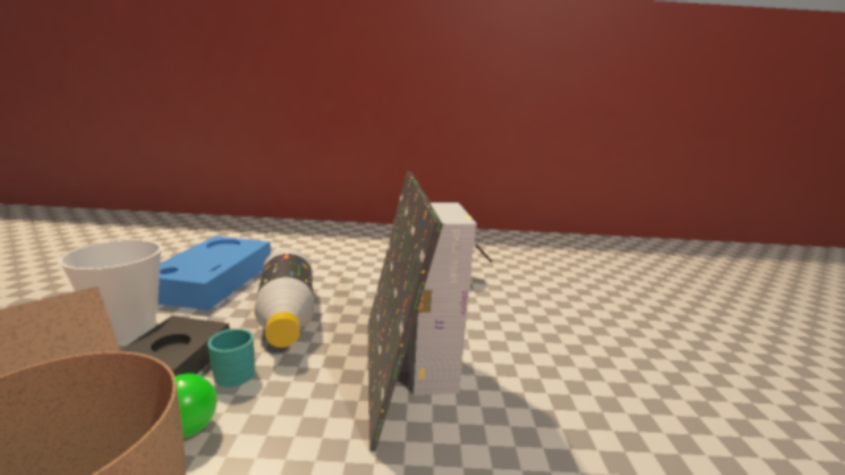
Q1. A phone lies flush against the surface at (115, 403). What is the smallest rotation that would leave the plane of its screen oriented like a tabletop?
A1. 88 degrees

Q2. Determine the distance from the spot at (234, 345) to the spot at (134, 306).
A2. 4 inches

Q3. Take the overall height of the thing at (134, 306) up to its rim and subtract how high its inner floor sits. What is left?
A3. 3 inches

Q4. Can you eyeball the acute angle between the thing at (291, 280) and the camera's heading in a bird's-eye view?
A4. 16 degrees

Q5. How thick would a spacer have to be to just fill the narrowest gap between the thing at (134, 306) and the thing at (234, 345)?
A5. 4 inches

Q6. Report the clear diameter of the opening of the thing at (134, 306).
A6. 3 inches

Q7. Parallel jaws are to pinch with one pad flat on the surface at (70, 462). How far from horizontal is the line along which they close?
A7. 4 degrees

